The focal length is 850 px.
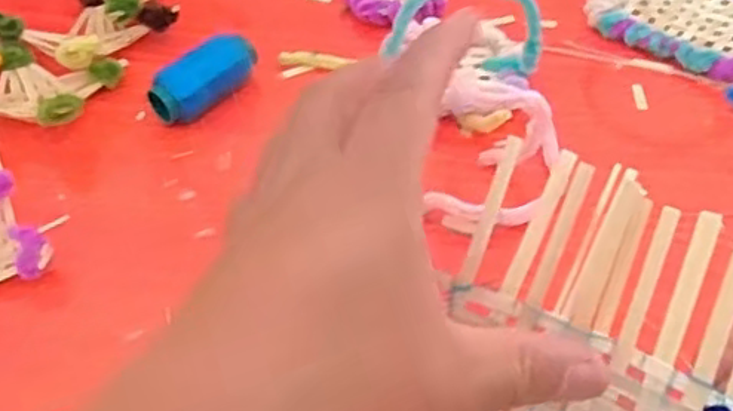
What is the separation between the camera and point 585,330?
252 mm

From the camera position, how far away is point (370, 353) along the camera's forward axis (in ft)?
0.64

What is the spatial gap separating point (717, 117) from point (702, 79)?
2.6 cm

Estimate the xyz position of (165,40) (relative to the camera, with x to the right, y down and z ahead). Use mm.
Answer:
(-104, -86, 438)

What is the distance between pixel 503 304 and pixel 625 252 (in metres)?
0.04

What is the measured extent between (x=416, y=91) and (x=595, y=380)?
0.307 ft

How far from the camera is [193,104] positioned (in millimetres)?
392

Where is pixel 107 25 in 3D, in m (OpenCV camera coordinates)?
(-0.134, -0.093, 0.437)

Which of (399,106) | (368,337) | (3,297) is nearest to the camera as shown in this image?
(368,337)

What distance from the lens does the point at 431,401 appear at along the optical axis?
0.652ft

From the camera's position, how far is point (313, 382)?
0.617 feet

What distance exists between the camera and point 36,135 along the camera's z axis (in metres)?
0.40

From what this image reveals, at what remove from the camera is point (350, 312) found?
195 mm

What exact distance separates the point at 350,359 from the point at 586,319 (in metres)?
0.09

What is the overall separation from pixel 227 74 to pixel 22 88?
0.342 ft

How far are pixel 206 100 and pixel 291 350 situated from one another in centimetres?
22.9

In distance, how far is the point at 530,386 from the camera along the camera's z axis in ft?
0.74

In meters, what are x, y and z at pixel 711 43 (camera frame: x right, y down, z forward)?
(0.175, -0.082, 0.425)

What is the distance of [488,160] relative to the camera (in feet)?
1.24

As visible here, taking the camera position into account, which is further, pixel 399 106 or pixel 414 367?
pixel 399 106

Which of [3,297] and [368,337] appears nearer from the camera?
[368,337]

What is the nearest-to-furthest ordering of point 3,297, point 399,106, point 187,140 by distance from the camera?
point 399,106 < point 3,297 < point 187,140

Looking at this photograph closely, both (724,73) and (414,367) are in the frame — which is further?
(724,73)
